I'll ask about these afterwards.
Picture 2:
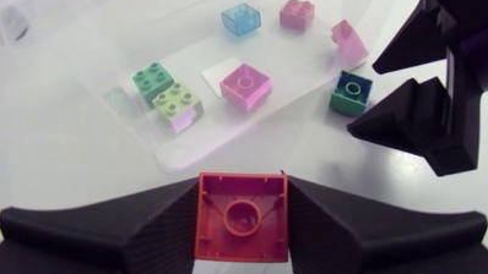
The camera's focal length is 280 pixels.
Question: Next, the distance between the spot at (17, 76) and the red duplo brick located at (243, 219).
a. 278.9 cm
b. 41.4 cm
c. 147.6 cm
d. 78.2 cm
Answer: b

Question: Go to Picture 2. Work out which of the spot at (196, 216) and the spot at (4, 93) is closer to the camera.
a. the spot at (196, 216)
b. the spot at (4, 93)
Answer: a

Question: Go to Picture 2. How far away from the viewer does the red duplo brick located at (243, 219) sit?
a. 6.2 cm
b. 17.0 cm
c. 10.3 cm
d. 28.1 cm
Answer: c

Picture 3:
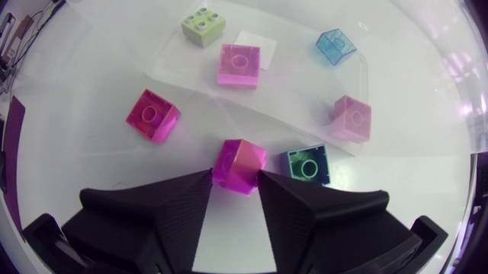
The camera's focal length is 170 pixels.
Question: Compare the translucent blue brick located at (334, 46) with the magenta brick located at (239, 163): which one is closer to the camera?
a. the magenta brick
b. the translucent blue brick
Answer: a

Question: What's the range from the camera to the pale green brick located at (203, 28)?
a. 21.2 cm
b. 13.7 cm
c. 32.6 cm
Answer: b

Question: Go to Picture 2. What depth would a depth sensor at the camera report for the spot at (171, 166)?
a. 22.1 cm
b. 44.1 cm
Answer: a

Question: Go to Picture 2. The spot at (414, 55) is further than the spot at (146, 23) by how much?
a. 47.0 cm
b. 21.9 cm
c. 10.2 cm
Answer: c

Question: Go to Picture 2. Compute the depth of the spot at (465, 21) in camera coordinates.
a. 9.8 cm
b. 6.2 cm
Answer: a

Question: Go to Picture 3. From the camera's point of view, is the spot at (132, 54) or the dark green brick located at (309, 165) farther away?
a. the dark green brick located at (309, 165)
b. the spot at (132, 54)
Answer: b

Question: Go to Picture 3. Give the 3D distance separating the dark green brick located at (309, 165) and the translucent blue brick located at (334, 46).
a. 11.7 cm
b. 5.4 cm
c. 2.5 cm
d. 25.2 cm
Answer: a

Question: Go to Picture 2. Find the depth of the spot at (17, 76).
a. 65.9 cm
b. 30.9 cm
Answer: b

